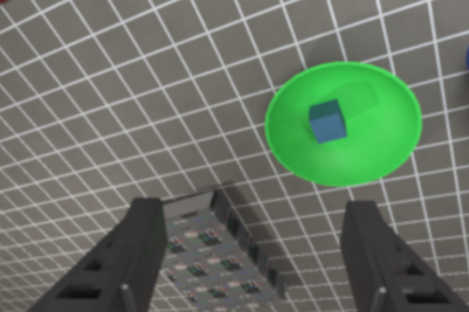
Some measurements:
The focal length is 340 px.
tool-frame planar end effector move to the book at x=216, y=256 - Left 2.1 inches; down 12.5 inches
fingertip-to-block at x=328, y=122 distance - 9.5 inches
forward TCP travel left to the book at x=216, y=256 - 10.2 inches
end effector aim correction toward point x=435, y=230 - Right 8.8 inches; down 10.0 inches
forward TCP travel left to the bowl at x=366, y=116 - 9.4 inches
